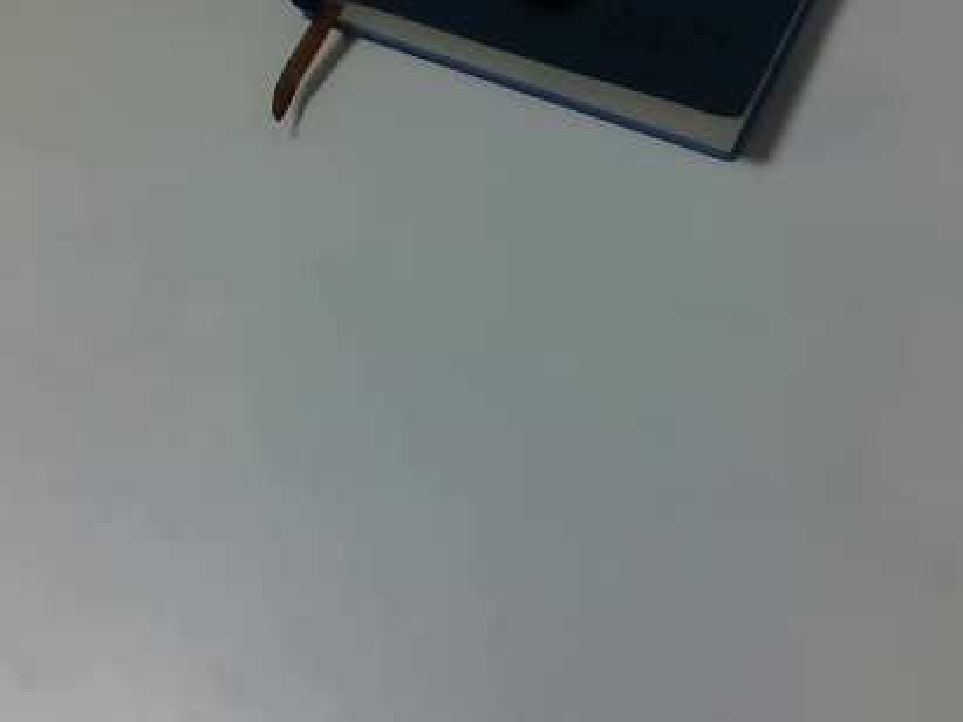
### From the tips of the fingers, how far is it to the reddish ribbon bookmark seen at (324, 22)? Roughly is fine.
0.34 metres

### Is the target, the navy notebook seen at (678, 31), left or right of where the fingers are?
right

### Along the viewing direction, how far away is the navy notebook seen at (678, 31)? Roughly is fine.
0.42 metres

